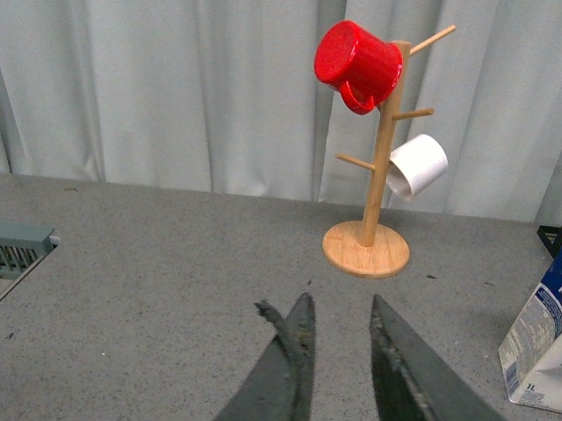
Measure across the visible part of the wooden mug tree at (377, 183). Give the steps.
Actual size ≈ 29.4 cm
Opposite edges: (359, 274), (406, 42)
Apparent size = √((406 - 359)² + (274 - 42)²) = 237 px
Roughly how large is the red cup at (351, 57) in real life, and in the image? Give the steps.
Actual size ≈ 9.4 cm
Opposite edges: (327, 34), (390, 93)
Apparent size = √((390 - 327)² + (93 - 34)²) = 86 px
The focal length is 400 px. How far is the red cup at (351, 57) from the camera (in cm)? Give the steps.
Depth = focal length × actual size / apparent size = 400 × 9.4 / 86 = 43.7 cm
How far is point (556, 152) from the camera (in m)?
0.64
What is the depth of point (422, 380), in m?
0.07
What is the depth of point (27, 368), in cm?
40.1
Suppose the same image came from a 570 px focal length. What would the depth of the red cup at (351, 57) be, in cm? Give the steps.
Depth = focal length × actual size / apparent size = 570 × 9.4 / 86 = 62.3 cm
